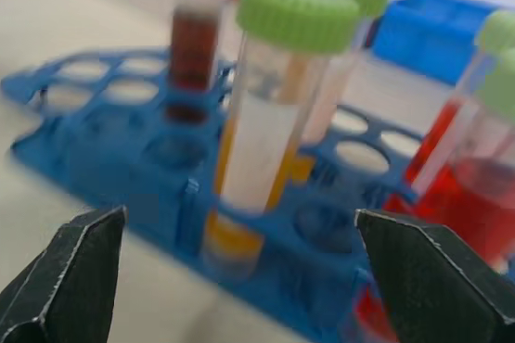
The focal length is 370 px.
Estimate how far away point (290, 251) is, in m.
0.14
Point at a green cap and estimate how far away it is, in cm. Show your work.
Pixel: (290, 14)
Edges: (239, 2), (354, 30)
Size in the image = √((354 − 239)² + (30 − 2)²) = 118 px
Physical size ≈ 3.4 cm
Depth = focal length × physical size / size in the image = 370 × 3.4 / 118 = 10.7 cm
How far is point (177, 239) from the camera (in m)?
0.16
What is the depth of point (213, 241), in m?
0.15
